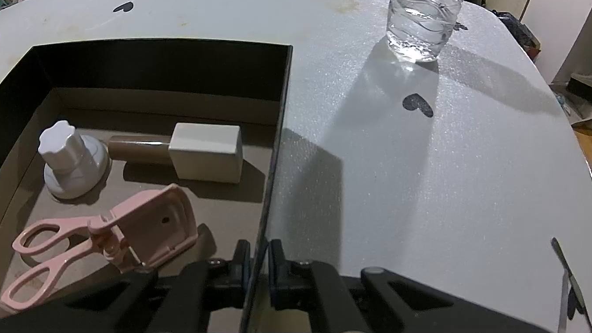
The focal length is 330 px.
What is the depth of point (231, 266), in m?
0.100
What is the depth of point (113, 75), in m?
0.207
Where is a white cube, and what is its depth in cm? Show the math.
Pixel: (204, 152)
Edges: (168, 150), (242, 154)
Size in the image = √((242 − 168)² + (154 − 150)²) = 74 px
Real size ≈ 4.1 cm
Depth = focal length × real size / size in the image = 330 × 4.1 / 74 = 18.3 cm
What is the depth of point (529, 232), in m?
0.172
